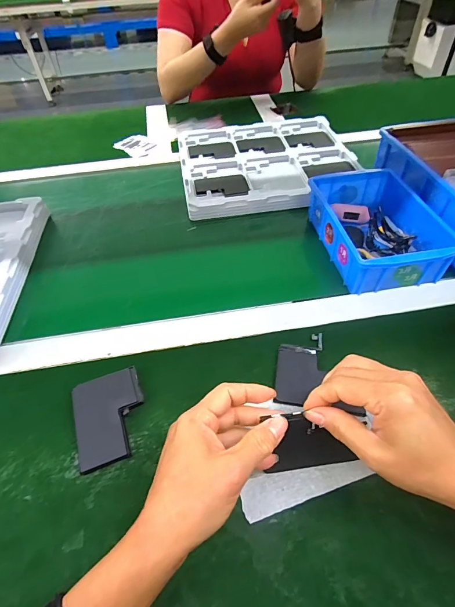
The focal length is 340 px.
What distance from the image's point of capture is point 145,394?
1.157ft

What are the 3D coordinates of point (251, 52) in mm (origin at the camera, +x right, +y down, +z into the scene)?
(66, -684, 926)

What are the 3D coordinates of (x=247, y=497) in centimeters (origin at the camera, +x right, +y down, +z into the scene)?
(1.7, 16.4, 28.8)

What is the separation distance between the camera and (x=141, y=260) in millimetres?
515

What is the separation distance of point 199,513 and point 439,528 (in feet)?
0.642

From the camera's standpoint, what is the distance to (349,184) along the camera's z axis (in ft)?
1.724

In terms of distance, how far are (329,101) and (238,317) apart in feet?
2.693

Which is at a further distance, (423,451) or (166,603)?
(166,603)

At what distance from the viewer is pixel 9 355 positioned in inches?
15.40

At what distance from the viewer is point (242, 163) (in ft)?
2.048

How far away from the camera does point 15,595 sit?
0.818 ft

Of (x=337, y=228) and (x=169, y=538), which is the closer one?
(x=169, y=538)

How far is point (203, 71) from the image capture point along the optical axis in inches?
31.74

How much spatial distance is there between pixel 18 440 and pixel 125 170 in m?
0.517

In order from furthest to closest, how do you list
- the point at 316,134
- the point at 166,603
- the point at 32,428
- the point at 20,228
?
the point at 316,134, the point at 20,228, the point at 32,428, the point at 166,603

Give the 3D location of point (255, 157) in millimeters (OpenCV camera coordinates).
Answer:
(53, -276, 643)

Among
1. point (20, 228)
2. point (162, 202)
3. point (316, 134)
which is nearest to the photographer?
point (20, 228)

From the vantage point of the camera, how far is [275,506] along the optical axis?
11.12 inches

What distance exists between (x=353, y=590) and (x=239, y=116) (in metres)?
0.859

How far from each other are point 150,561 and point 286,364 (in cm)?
21.8

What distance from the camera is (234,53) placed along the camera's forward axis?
929 millimetres

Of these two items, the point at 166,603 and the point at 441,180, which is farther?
the point at 441,180

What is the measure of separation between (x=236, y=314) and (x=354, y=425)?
20.5 cm
